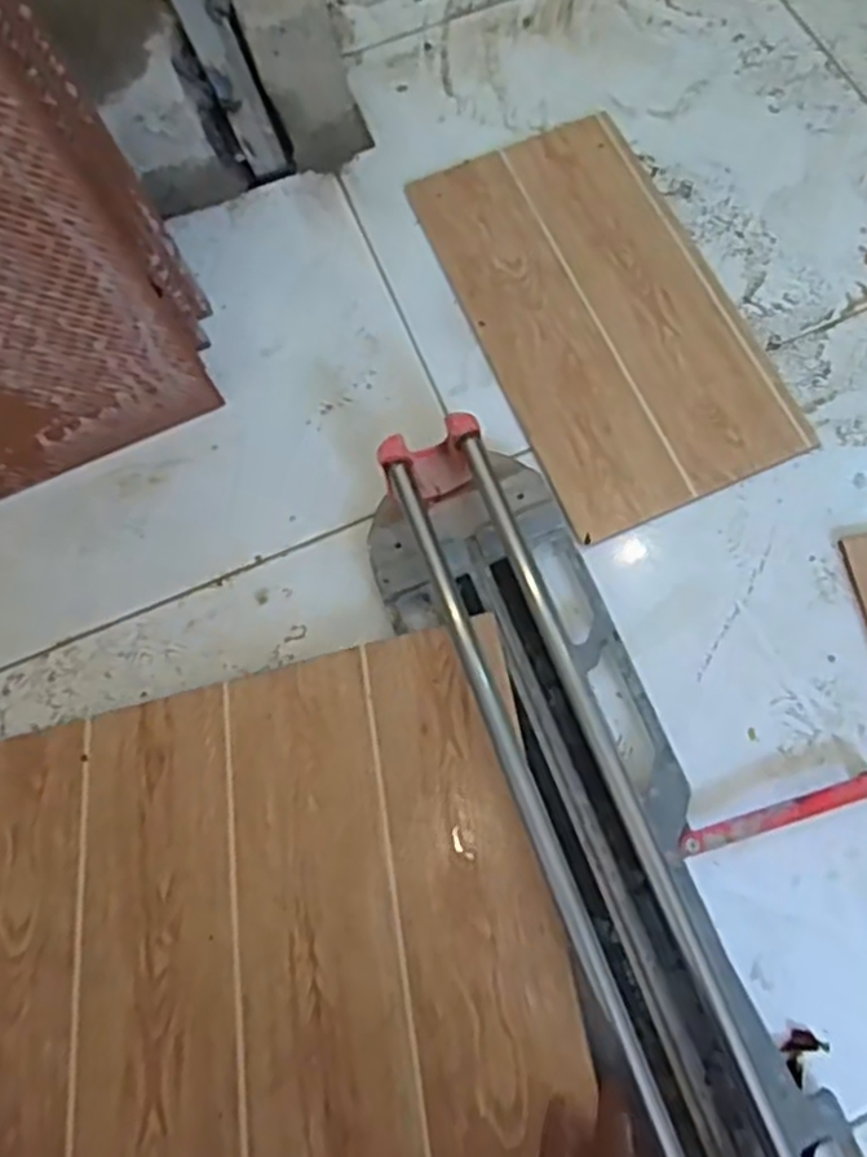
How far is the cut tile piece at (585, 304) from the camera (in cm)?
75.2
